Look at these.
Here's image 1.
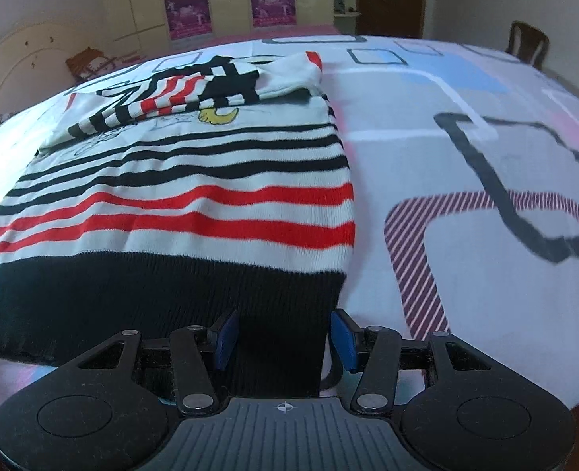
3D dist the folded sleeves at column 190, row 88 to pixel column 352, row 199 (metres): 0.32
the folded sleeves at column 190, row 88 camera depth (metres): 0.38
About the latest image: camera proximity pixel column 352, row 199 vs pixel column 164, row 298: pixel column 164, row 298
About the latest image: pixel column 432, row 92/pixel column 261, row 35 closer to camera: pixel column 432, row 92
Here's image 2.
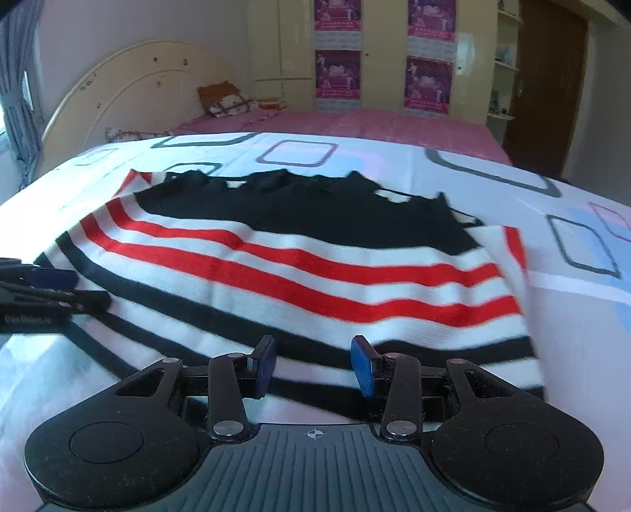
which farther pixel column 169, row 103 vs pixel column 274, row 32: pixel column 274, row 32
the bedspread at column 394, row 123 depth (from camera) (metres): 1.41
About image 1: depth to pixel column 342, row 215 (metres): 0.21
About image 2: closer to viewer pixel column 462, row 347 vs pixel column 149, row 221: pixel column 462, row 347
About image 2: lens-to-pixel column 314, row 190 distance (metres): 0.31
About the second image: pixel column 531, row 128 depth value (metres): 2.10
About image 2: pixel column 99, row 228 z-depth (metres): 0.25
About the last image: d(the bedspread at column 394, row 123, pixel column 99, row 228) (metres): 1.54
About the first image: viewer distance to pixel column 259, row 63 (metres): 0.48
